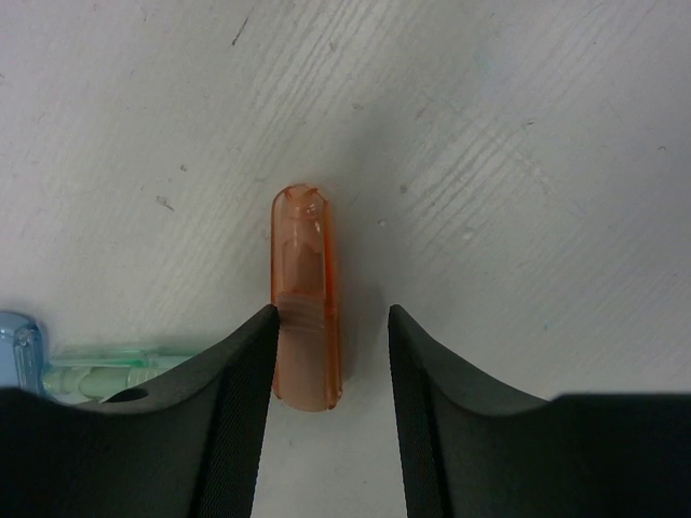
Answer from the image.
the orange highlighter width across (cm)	2.4
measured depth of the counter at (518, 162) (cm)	14.3
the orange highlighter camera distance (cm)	14.3
